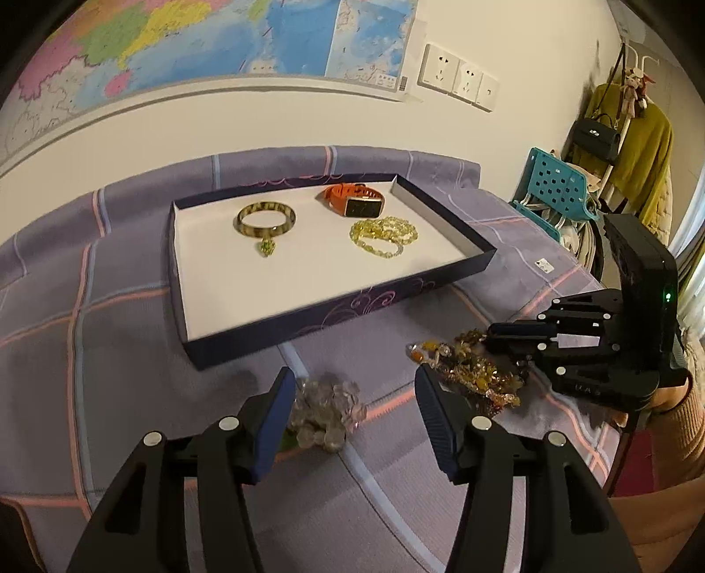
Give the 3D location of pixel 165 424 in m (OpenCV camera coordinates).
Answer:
(-0.109, 0.069, 0.118)

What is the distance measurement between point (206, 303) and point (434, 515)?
0.208 m

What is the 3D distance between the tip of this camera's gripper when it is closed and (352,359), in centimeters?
4.6

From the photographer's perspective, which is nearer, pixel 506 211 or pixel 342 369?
pixel 342 369

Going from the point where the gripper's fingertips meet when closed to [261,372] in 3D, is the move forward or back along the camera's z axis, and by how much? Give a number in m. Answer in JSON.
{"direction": "forward", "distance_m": 0.027}

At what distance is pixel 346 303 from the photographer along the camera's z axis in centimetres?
17.8

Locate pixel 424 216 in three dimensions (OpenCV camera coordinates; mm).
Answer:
(95, -116, 334)

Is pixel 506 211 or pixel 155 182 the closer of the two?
pixel 155 182

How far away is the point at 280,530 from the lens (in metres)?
0.096

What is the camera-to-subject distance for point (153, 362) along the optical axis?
140mm

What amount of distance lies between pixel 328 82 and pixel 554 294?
16.76 inches

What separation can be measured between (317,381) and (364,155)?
0.372 m

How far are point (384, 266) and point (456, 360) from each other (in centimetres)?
11.1

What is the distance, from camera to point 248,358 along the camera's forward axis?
0.161 m

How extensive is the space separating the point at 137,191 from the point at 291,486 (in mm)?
353

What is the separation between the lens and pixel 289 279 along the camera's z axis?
21.3 centimetres

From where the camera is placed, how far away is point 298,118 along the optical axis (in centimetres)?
31.3

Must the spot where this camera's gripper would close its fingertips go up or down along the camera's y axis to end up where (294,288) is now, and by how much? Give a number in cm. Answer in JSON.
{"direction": "up", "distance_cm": 4.7}

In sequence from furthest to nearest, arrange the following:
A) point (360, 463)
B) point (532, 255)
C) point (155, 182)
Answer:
point (532, 255)
point (155, 182)
point (360, 463)

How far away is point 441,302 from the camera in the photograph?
0.230 metres

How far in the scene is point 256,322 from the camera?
0.145m

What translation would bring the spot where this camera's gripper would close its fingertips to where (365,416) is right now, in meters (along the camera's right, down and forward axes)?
(0.008, 0.031, 0.020)

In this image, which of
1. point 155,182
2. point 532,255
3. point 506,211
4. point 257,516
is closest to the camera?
point 257,516

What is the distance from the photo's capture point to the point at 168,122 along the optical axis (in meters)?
0.216

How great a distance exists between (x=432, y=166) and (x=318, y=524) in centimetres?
57.0

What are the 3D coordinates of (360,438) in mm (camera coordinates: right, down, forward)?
(4, 76, 141)

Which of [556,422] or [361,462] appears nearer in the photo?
[361,462]
